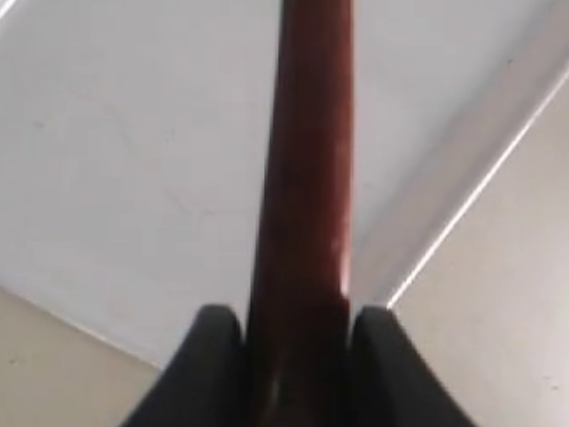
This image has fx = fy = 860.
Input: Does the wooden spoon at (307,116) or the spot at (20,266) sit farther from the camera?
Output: The spot at (20,266)
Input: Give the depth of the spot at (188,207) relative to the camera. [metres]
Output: 0.292 m
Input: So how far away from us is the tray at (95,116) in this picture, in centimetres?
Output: 26.6 cm
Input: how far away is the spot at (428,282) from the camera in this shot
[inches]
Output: 13.9 in
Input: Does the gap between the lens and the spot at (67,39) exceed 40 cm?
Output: No
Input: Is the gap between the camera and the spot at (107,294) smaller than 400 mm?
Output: Yes
